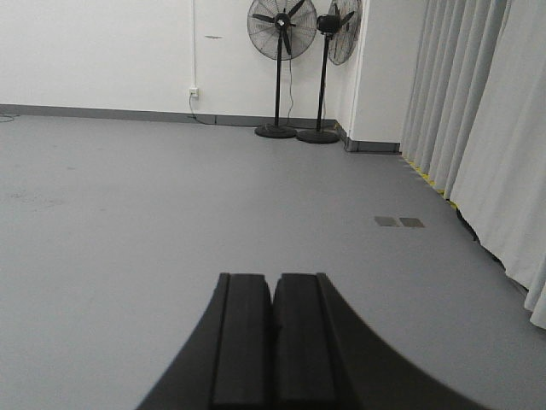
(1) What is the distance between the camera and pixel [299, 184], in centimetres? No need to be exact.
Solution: About 274 cm
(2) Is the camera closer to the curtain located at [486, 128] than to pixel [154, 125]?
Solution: Yes
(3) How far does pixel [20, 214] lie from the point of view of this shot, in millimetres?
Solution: About 2182 mm
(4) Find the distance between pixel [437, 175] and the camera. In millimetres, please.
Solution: About 2592 mm
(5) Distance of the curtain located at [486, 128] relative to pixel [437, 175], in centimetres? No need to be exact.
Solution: About 57 cm
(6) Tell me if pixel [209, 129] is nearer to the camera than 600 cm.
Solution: Yes
